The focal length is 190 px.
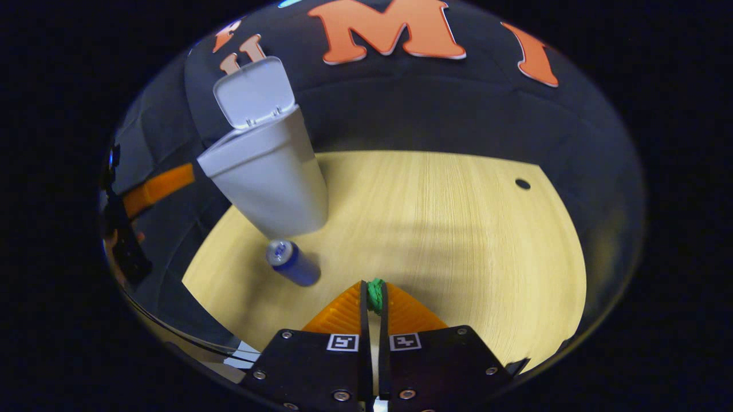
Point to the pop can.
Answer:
(292,263)

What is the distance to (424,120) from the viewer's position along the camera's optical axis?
0.465 meters

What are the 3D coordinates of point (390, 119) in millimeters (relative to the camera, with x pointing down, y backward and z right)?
(-301, -478, 62)

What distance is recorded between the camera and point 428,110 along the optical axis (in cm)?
43.5

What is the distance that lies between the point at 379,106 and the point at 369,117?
49 mm

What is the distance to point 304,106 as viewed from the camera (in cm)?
43.1

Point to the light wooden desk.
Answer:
[446, 229]

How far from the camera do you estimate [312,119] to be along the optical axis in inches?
18.70

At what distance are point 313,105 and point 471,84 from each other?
1.459 ft

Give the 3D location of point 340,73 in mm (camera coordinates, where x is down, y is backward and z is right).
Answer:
(-401, -349, -73)

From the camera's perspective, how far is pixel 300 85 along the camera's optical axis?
37.1cm

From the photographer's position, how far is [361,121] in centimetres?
49.1

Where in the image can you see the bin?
(269, 171)

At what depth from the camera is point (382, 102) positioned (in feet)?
1.408

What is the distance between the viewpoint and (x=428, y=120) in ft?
1.516

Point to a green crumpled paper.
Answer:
(375,294)
